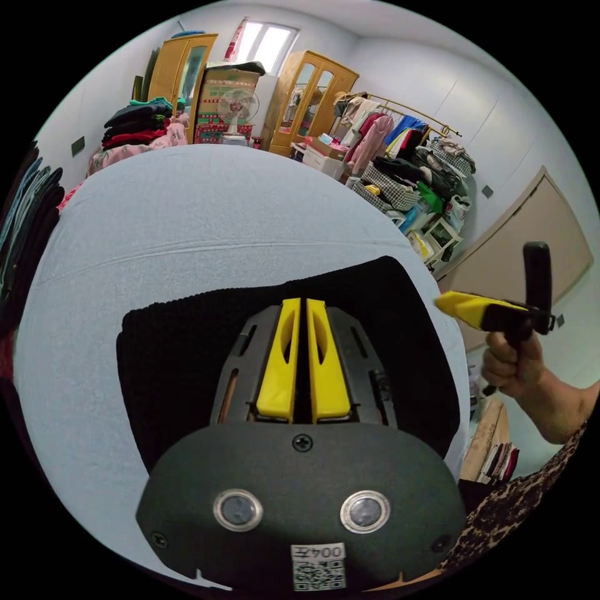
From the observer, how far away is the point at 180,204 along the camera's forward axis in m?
0.253

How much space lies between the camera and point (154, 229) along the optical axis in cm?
21.0

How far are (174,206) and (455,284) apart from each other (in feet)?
7.626

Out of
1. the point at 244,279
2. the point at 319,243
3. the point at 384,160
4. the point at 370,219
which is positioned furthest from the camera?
the point at 384,160

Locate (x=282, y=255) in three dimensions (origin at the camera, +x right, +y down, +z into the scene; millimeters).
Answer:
(-29, -78, 267)

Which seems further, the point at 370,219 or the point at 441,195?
the point at 441,195

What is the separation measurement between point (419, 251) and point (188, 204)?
1.694 meters

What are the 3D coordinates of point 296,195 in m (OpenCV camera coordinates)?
(-0.012, -0.265, 0.376)

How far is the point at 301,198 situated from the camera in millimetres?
376

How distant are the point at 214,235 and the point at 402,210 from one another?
1.525 m

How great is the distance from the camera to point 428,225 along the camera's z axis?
134.6 cm

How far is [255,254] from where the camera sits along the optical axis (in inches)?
9.89

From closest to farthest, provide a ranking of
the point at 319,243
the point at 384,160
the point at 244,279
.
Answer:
the point at 244,279, the point at 319,243, the point at 384,160

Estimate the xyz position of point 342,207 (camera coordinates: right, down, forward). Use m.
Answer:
(0.109, -0.261, 0.420)

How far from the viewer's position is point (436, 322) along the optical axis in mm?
346

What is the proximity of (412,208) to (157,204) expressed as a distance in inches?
66.09

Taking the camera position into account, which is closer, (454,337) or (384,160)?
(454,337)

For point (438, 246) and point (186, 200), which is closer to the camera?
point (186, 200)

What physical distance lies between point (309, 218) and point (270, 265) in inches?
6.45

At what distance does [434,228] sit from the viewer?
132.6 centimetres

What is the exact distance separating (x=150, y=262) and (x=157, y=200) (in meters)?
0.178

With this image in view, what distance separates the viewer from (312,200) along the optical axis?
385mm

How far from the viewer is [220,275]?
216 mm
